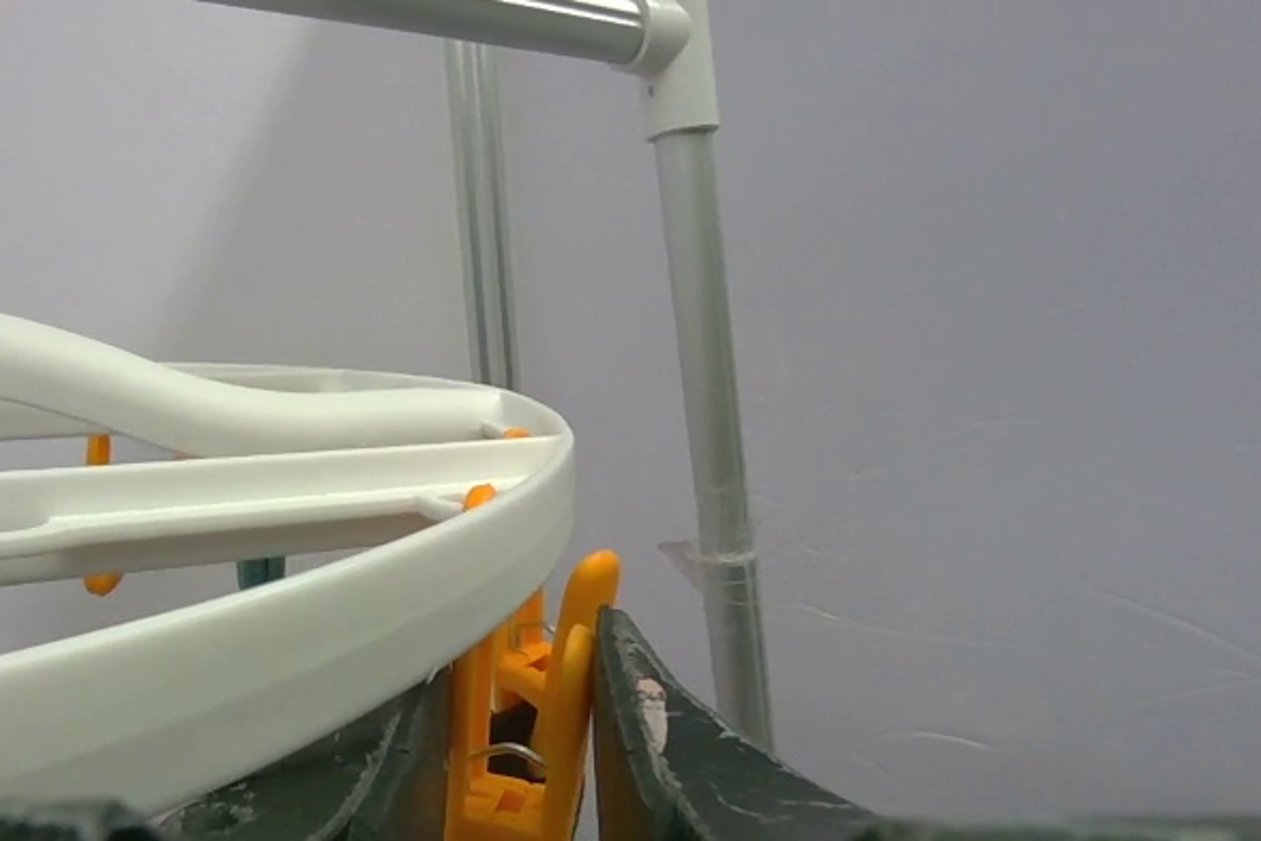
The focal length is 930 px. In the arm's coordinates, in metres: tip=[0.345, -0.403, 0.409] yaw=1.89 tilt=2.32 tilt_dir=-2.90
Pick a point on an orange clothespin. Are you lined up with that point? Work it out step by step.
Orange clothespin: pixel (511, 816)
Going straight down, the gripper lands at: (523, 633)
Error right in the image: about -0.004 m
Error up in the image: about -0.011 m
Image right, in the arm's axes = (cos(yaw), sin(yaw)) = (cos(1.89), sin(1.89)) = (-0.314, 0.949)
Image up, in the arm's axes = (-sin(yaw), cos(yaw)) = (-0.949, -0.314)
Move = error right * image right + error up * image up = -0.004 * (-0.314, 0.949) + (-0.011) * (-0.949, -0.314) = (0.012, 0.000) m
New position = tip + move = (0.345, -0.403) + (0.012, 0.000) = (0.357, -0.403) m
Distance to move = sqrt(0.012^2 + 0.000^2) = 0.012 m
Lined up (within 0.02 m)? 0.012 < 0.02, so yes
